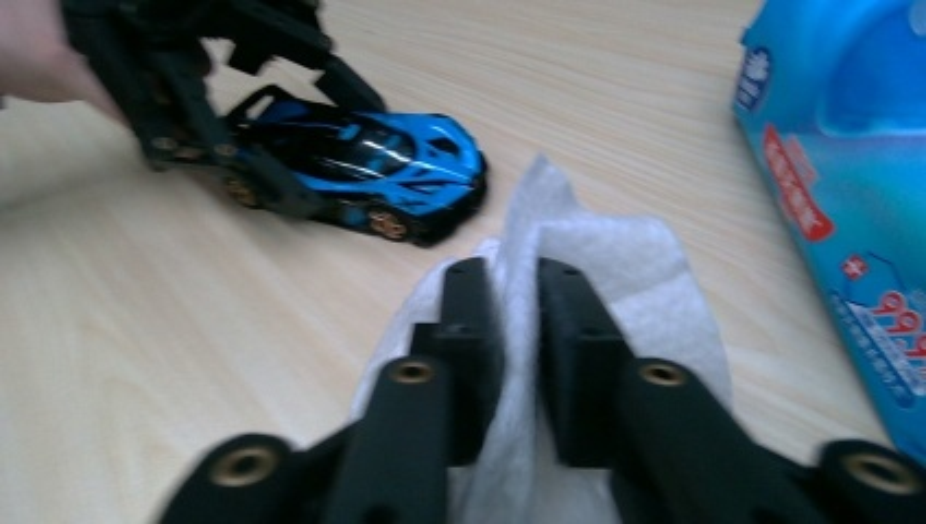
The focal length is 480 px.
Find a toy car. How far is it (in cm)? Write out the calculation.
Pixel: (389, 167)
Opposite edges: (240, 146), (485, 189)
Size in pixels = sqrt((485 - 240)^2 + (189 - 146)^2) = 249 px
True size ≈ 11.0 cm
Distance = focal length * true size / size in pixels = 480 * 11.0 / 249 = 21.2 cm
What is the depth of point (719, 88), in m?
0.268
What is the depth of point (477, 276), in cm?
9.4
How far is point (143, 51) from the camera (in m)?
0.190
